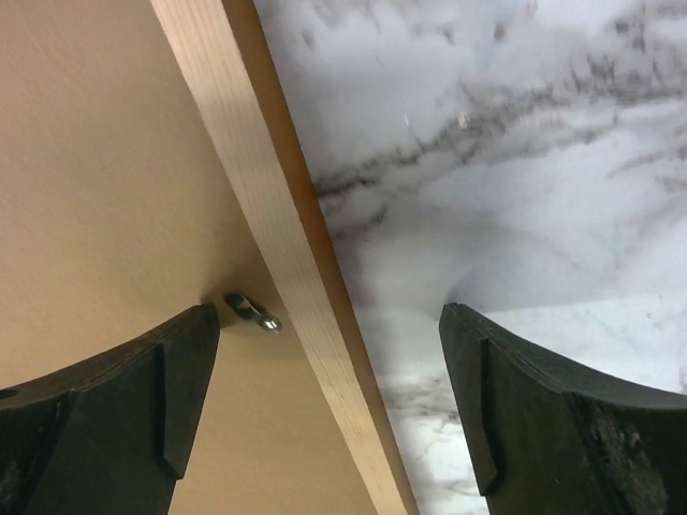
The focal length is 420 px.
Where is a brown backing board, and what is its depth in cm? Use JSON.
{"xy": [122, 222], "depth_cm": 14.2}
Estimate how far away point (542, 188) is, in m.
0.12
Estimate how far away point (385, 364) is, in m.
0.17
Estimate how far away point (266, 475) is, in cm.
23.5
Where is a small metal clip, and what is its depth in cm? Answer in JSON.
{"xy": [247, 310], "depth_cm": 15.8}
